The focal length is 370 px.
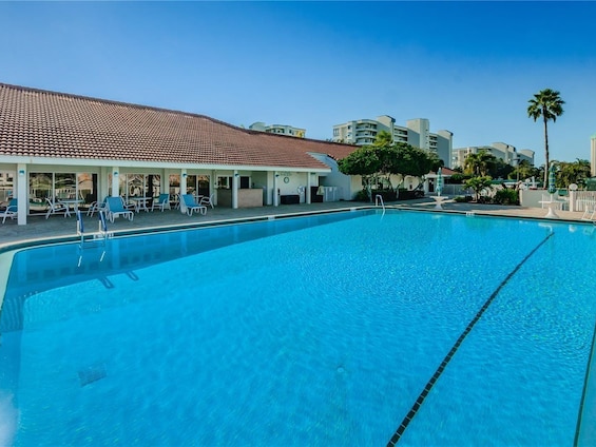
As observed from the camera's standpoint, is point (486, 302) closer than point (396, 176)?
Yes

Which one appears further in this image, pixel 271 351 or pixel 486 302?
pixel 486 302

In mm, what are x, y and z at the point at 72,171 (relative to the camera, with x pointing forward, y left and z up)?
(16657, 10151, 2353)

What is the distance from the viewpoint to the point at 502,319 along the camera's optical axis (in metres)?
5.92

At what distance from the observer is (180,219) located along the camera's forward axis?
15533mm

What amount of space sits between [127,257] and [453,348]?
27.1 ft

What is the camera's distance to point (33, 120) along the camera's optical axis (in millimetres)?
15780

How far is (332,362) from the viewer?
4535 millimetres

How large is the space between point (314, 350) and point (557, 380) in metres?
2.74

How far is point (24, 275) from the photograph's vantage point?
7898mm

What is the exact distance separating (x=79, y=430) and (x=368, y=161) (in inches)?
907

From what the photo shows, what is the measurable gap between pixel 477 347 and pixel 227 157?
17.4 metres

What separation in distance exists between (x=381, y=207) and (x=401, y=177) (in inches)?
327

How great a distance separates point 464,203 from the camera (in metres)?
26.2

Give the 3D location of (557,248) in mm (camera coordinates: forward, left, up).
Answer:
(11860, -8213, -780)

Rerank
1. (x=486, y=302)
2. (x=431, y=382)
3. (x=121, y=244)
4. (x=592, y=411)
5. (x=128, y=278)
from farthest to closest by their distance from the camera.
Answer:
(x=121, y=244) > (x=128, y=278) > (x=486, y=302) > (x=431, y=382) > (x=592, y=411)

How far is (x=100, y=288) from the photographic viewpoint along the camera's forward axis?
729 centimetres

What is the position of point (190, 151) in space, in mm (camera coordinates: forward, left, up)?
(19113, 5544, 3725)

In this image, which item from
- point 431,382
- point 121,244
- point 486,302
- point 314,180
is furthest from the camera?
point 314,180

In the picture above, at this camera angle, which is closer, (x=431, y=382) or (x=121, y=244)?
(x=431, y=382)

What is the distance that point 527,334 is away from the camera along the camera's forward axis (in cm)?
532

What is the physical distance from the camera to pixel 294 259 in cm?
1005

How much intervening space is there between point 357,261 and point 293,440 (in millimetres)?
6969
